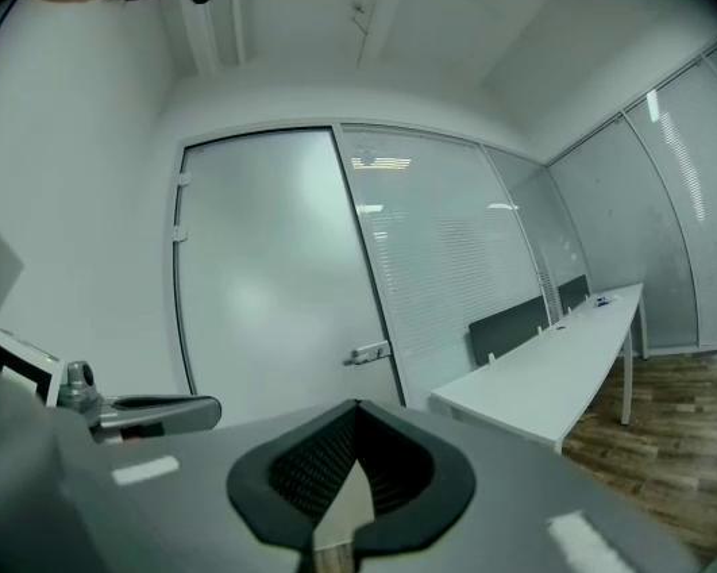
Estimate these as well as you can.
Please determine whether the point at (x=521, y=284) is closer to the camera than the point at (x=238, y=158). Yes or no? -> No.
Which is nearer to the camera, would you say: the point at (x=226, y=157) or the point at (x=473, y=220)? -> point at (x=226, y=157)
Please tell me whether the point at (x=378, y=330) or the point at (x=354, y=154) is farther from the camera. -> point at (x=354, y=154)
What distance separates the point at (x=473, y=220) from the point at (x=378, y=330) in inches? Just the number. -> 35.7
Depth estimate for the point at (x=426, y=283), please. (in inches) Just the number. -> 38.5
